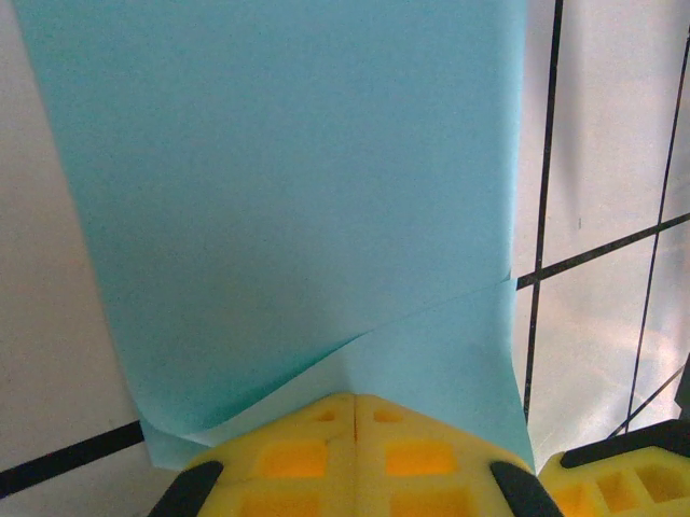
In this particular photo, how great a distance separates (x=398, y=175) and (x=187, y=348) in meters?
0.05

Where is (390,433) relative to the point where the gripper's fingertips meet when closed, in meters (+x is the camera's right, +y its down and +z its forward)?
(0.007, -0.005, -0.021)

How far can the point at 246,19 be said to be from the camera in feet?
0.21

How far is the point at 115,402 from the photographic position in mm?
65

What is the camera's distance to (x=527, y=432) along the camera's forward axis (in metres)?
0.15

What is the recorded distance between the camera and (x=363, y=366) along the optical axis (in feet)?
0.31

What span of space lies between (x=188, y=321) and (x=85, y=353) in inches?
0.59

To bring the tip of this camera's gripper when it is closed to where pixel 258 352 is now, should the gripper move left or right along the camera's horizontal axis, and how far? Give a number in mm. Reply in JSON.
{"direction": "left", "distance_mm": 17}

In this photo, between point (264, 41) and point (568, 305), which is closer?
point (264, 41)

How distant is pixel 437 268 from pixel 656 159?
133 millimetres

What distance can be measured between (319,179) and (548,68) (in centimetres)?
8.0

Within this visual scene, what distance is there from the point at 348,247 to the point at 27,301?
53 mm

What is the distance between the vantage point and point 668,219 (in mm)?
196

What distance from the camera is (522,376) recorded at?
0.462 ft

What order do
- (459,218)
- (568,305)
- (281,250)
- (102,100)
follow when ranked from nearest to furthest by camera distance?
(102,100) → (281,250) → (459,218) → (568,305)

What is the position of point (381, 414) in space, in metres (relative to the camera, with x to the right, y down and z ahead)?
(0.007, 0.029, 0.081)

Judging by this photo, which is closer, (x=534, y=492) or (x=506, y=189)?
(x=534, y=492)

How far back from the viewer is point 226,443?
0.07 metres

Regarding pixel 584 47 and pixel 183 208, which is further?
pixel 584 47

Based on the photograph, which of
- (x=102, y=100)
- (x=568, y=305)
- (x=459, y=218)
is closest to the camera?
(x=102, y=100)

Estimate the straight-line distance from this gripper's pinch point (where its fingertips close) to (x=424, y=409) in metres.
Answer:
0.03

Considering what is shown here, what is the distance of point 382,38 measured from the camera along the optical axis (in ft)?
0.27

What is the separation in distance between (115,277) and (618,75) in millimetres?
160

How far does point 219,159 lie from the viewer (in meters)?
0.07

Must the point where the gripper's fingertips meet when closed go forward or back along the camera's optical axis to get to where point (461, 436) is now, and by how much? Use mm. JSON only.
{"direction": "back", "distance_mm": 22}

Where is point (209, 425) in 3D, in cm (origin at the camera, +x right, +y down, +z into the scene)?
(-2.4, 2.9, 7.5)

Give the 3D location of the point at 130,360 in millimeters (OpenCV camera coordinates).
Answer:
(-33, 15, 65)
